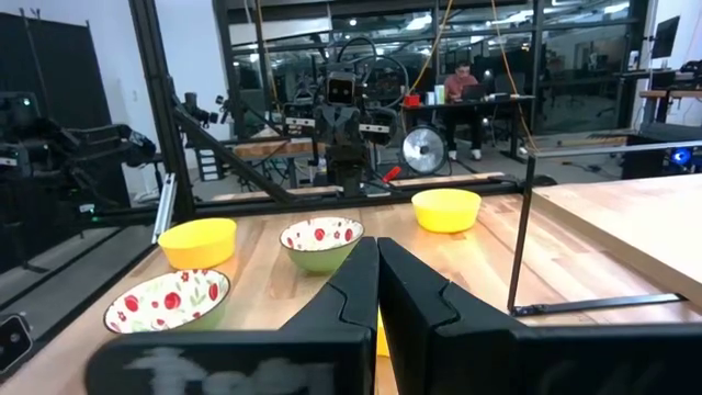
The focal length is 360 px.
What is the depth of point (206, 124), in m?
2.063
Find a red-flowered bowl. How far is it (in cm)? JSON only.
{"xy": [318, 240], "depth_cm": 57.2}
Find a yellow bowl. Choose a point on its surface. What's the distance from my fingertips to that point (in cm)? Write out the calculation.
Where the fingertips would meet: at (385, 259), depth ~ 10.9 cm
Yellow bowl: at (450, 215), depth ~ 59.2 cm
Ahead = object depth - fingertip depth = 59.2 - 10.9 = 48.3 cm
Right of the fingertips ~ 15.5 cm
Down from the fingertips ~ 1.0 cm
Distance = sqrt(ahead**2 + right**2 + down**2) = sqrt(48.3**2 + 15.5**2 + 1.0**2) = 50.7 cm
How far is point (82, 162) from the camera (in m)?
0.776
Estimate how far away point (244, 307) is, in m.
0.442
